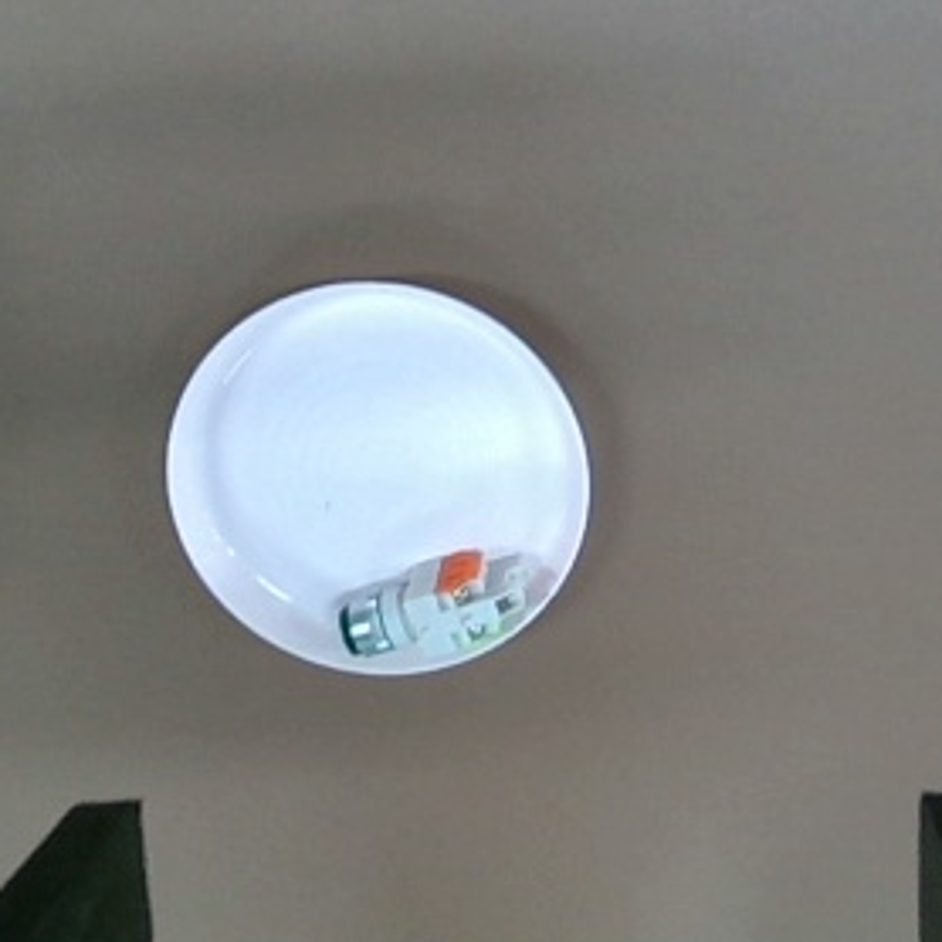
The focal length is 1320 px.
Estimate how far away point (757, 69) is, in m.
0.538
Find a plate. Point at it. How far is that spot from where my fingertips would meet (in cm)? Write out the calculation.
Where the fingertips would meet: at (534, 821), depth ≈ 16.4 cm
Plate: at (367, 432), depth ≈ 58.1 cm
Ahead = object depth − fingertip depth = 58.1 − 16.4 = 41.7 cm
Right of the fingertips ≈ -10.1 cm
Down from the fingertips ≈ -2.1 cm
Distance = √(ahead² + right² + down²) = √(41.7² + (-10.1)² + (-2.1)²) = 43.0 cm
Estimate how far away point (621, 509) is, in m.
0.594
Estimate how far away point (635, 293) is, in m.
0.565
